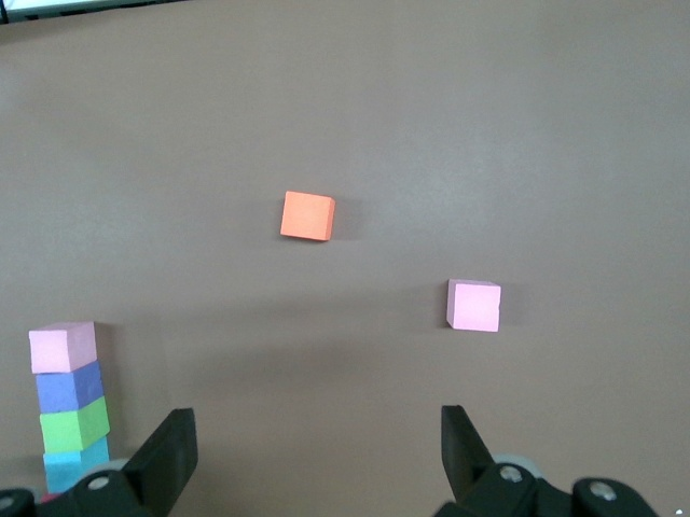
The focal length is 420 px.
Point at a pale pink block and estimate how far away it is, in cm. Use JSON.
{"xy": [472, 301], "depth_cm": 55.6}
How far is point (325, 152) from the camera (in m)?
0.617
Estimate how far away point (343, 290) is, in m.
0.627
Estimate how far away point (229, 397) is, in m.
0.650
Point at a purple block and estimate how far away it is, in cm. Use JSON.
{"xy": [63, 392], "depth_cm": 59.6}
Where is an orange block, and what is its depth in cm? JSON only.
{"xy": [307, 212], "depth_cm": 56.5}
